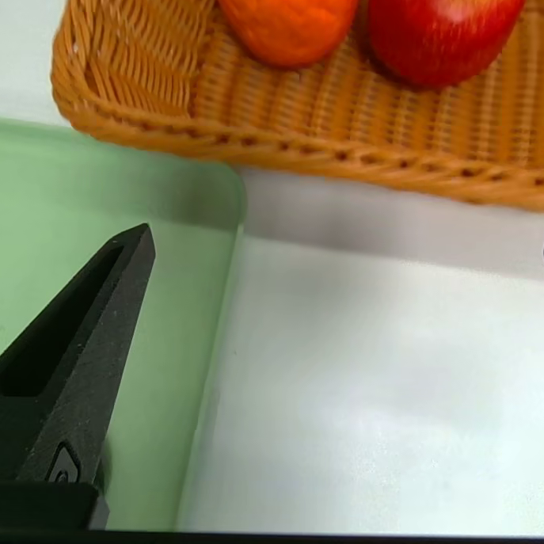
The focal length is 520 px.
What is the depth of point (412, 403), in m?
0.272
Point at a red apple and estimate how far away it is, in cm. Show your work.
Pixel: (442, 14)
Opposite edges: (370, 30), (511, 30)
Size in pixels = 511 - 370 = 141 px
Physical size: about 6.9 cm
Distance from the camera = focal length * physical size / size in pixels = 520 * 6.9 / 141 = 25.4 cm
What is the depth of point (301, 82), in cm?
29.8
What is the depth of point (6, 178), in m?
0.304
